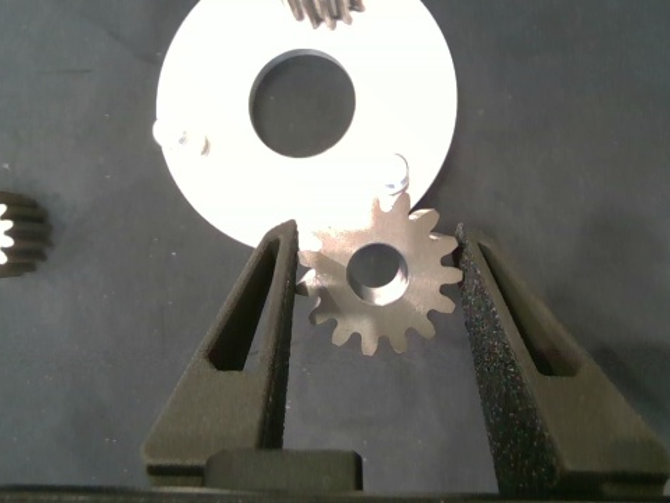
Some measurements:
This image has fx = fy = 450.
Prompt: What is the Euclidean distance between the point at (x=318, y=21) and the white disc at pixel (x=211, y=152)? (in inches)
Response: 3.0

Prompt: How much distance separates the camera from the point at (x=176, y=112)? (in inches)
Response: 8.4

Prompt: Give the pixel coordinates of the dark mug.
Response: Not visible.

